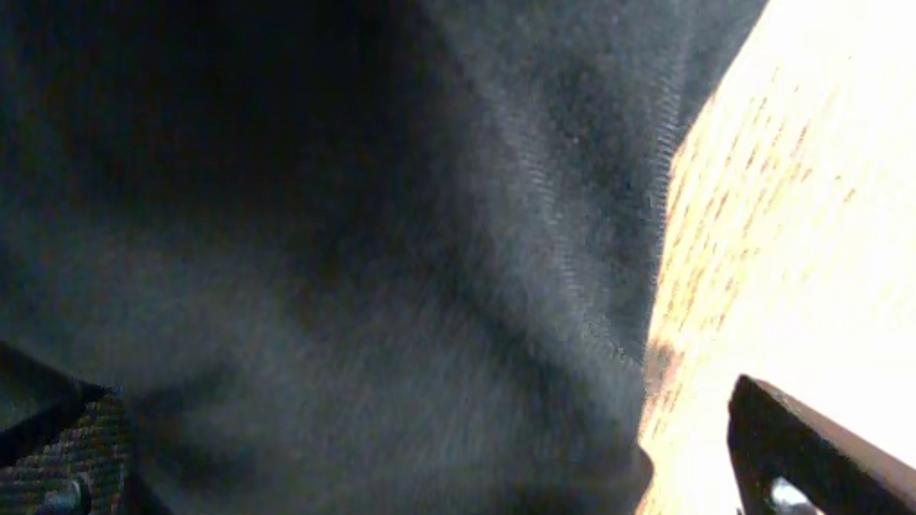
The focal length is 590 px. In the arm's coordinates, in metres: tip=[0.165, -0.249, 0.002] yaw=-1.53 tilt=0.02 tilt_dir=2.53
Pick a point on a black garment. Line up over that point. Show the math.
Black garment: pixel (264, 122)
Going straight down, the gripper lands at: (406, 364)
Offset right in the image ≈ -0.021 m
Offset up in the image ≈ 0.045 m
Image right, in the arm's axes = (cos(yaw), sin(yaw)) = (cos(-1.53), sin(-1.53)) = (0.041, -0.999)
Image up, in the arm's axes = (-sin(yaw), cos(yaw)) = (0.999, 0.041)
Move = offset right × image right + offset up × image up = -0.021 × (0.041, -0.999) + 0.045 × (0.999, 0.041) = (0.044, 0.023) m
Goal = tip + move = (0.165, -0.249) + (0.044, 0.023) = (0.209, -0.226) m
Distance to move = √(0.044² + 0.023²) = 0.050 m
Lined up already (within 0.02 m)? 0.050 ≥ 0.02, so no
